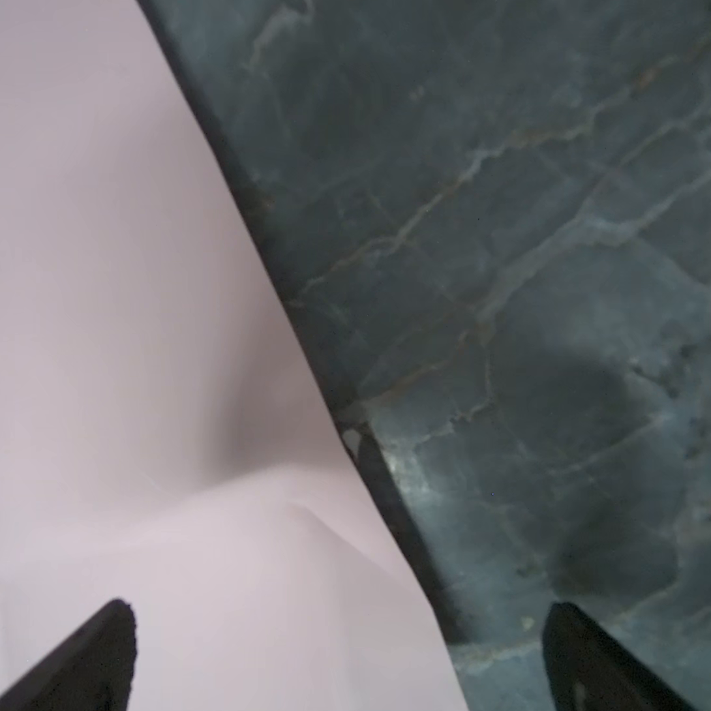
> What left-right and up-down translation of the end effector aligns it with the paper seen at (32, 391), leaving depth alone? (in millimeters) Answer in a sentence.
For a straight-on approach to the paper, shift the end effector 84 mm left and 29 mm up.
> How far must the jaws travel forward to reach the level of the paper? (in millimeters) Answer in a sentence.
The remaining forward travel before the fingers are even with the paper is 45 mm.
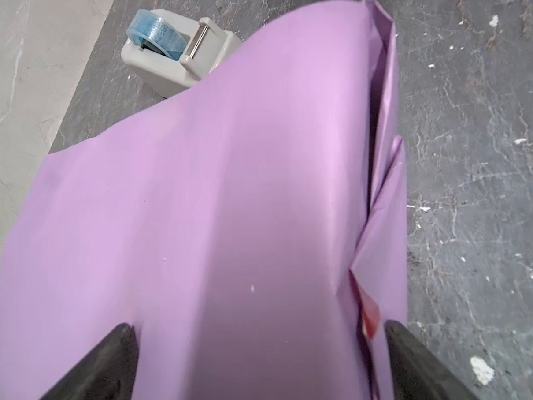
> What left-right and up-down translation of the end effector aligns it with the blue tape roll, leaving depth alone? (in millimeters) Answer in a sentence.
For a straight-on approach to the blue tape roll, shift the end effector 82 mm left and 76 mm up.
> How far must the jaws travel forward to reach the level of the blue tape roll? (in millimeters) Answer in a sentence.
The remaining forward travel before the fingers are even with the blue tape roll is 196 mm.
